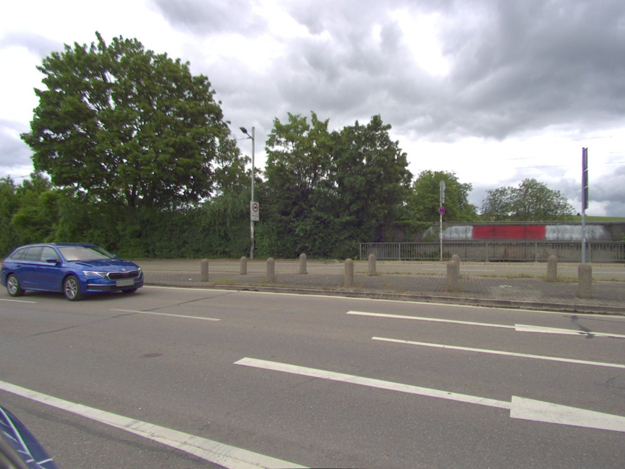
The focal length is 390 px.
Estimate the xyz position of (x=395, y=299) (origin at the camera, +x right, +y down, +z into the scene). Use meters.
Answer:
(1.95, 1.47, 9.05)

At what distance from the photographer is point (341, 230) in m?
23.9

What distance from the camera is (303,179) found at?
27506 mm

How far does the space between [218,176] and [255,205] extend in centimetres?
462

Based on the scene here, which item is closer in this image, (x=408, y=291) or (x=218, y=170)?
(x=408, y=291)

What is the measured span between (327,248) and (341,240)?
3.34 feet

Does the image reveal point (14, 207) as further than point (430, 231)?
Yes

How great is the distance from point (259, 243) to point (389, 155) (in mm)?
9825

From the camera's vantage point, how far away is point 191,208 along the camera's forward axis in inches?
1106

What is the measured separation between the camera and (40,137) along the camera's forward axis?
82.6 feet

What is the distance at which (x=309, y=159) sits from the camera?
26577mm

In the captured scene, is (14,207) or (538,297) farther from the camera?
(14,207)

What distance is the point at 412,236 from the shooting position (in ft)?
97.0

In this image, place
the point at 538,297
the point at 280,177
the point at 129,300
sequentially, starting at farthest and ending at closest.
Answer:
1. the point at 280,177
2. the point at 129,300
3. the point at 538,297

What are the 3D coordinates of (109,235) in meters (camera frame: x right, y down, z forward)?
(-15.75, 0.08, 30.61)

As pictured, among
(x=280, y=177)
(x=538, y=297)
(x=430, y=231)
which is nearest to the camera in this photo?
(x=538, y=297)

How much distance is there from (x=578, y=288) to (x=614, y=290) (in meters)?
0.72

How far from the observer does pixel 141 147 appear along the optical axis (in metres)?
28.3

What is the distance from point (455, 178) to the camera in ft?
159

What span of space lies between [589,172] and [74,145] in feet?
88.7

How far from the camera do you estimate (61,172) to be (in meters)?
25.3

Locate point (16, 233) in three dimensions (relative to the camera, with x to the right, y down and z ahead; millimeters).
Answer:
(-24783, -88, 33302)

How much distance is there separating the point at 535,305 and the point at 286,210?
1884cm
